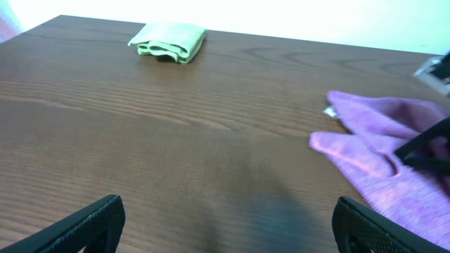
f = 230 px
* **the purple cloth located at column 403, row 192 lateral offset:** Right 20cm
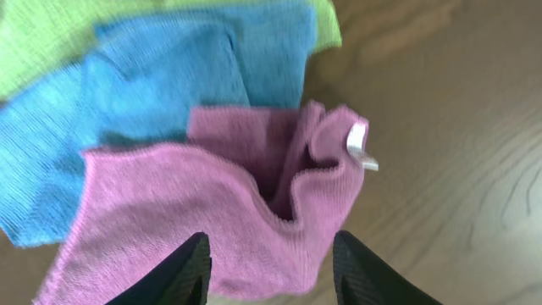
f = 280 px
* **the cloth located at column 170, row 191 lateral offset:** Left 7cm
